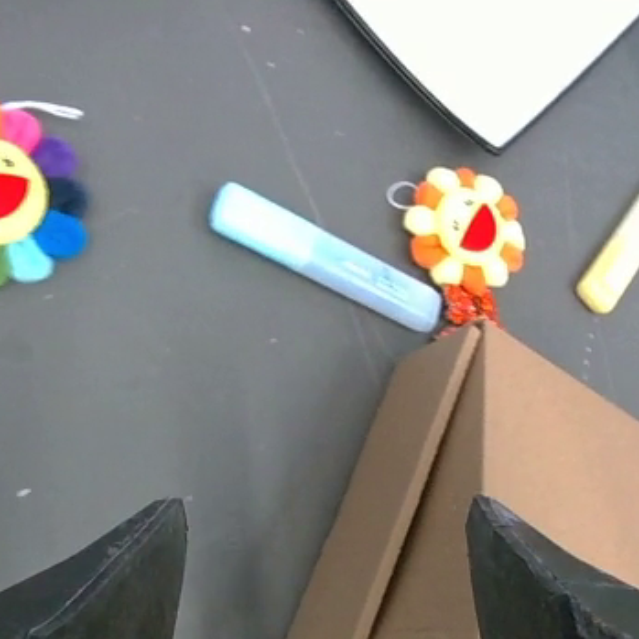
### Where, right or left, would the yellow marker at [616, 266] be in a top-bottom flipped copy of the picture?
right

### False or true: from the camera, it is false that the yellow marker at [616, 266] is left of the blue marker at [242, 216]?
true

